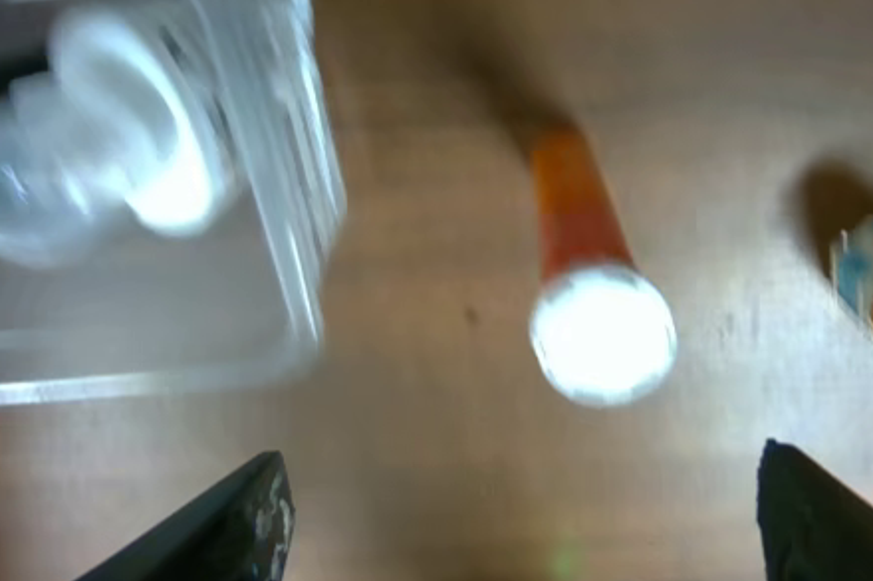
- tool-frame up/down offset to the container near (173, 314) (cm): 9.0 down
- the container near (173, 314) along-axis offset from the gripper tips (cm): 20.5
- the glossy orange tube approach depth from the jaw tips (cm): 9.0
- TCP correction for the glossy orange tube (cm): 2.2 to the right / 0.1 up
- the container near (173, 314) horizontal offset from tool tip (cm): 16.5 to the left
